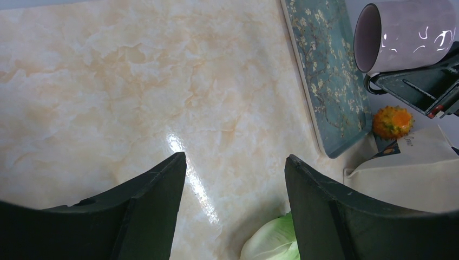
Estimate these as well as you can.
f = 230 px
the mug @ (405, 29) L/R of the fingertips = right
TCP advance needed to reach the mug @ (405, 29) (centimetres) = 18.8
